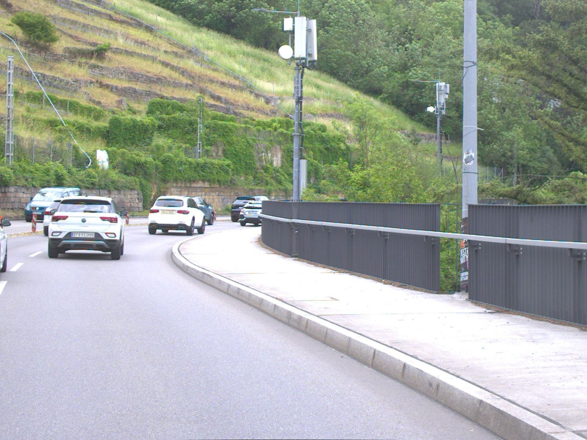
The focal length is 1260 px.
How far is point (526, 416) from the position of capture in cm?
802

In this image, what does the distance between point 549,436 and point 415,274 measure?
12609 mm

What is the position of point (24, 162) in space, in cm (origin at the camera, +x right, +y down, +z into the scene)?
(-1453, -311, 6772)

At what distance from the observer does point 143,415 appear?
29.4 feet

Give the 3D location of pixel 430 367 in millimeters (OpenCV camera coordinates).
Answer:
(1111, 1191, 10212)

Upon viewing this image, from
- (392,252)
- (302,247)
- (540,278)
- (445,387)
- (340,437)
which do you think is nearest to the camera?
(340,437)

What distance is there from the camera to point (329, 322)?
1409 centimetres

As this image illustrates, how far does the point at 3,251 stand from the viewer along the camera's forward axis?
20.7 metres

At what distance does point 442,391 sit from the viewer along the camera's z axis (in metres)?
9.57

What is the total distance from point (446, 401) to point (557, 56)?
21.6m

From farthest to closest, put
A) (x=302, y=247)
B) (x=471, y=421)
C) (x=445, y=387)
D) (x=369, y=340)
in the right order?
1. (x=302, y=247)
2. (x=369, y=340)
3. (x=445, y=387)
4. (x=471, y=421)

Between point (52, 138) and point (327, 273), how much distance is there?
57.9 m

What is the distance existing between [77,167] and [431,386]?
212ft

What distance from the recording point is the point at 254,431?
27.1ft

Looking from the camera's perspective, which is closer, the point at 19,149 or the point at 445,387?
the point at 445,387

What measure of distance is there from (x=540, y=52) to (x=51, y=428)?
22892 mm

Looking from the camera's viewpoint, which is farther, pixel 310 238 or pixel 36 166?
pixel 36 166

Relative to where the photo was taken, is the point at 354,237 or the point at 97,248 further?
the point at 97,248

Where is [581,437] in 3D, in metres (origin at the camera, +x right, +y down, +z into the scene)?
(1.66, 1.25, 7.29)

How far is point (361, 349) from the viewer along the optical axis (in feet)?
40.2

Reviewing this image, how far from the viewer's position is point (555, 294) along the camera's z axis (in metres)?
14.4

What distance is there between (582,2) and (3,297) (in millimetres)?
17365

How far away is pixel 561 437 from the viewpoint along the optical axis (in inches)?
289
